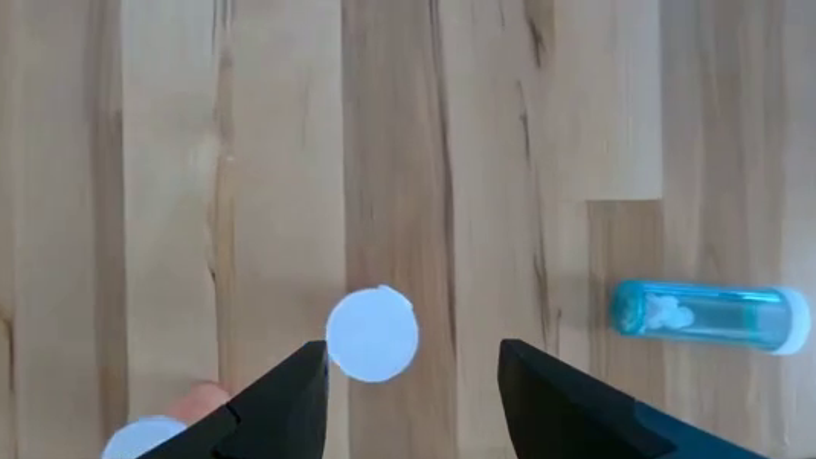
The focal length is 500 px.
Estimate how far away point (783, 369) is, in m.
0.206
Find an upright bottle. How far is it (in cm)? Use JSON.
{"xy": [372, 334], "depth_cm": 13.5}
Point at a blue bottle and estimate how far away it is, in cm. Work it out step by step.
Location: (708, 314)
Edge pixels: (609, 311), (810, 322)
Apparent span = sqrt((810 - 609)^2 + (322 - 311)^2) = 201 px
True span ≈ 8.2 cm
Depth = focal length * true span / apparent span = 500 * 8.2 / 201 = 20.4 cm
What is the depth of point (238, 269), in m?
0.200
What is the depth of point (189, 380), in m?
0.199
